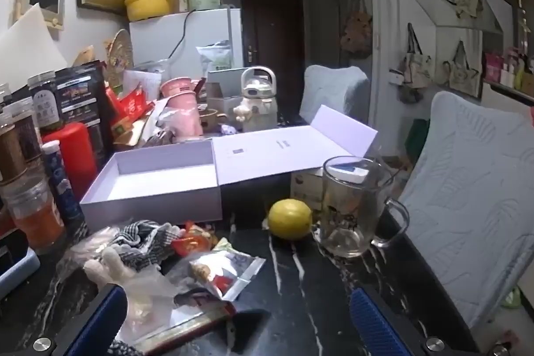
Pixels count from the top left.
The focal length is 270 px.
If this image were split down the middle into two tiles, which tile would hold the cream plush toy, right or left?

left

Which side should I shove the checked cloth seen at [143, 240] from, right or left, so it slides out of the frame across the closer side edge?

right

To shift a zoomed-in viewing window from the lemon over to the cream plush toy, would the window move left or right?

left

